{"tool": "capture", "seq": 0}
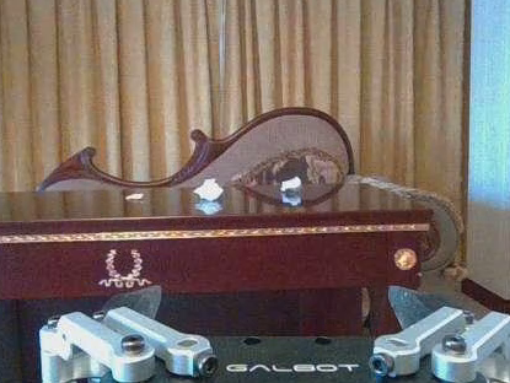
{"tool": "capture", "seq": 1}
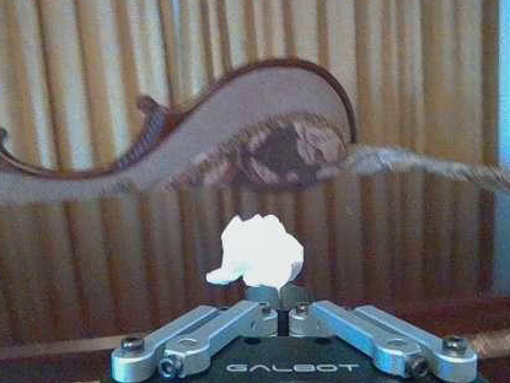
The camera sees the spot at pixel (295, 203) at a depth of fifty-seven centimetres.
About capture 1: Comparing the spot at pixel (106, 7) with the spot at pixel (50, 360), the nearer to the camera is the spot at pixel (50, 360).
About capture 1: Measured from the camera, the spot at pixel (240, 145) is one hundred sixty-two centimetres away.
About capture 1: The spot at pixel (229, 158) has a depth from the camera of one hundred sixty-two centimetres.
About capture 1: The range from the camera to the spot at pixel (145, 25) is two hundred twenty-four centimetres.
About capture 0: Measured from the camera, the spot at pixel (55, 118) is two hundred ninety-one centimetres away.
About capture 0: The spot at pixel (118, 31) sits two hundred eighty-nine centimetres from the camera.
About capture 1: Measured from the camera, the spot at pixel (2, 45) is two hundred eighteen centimetres away.
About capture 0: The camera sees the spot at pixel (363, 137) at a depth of three hundred ten centimetres.
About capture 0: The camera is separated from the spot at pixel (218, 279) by ninety-three centimetres.
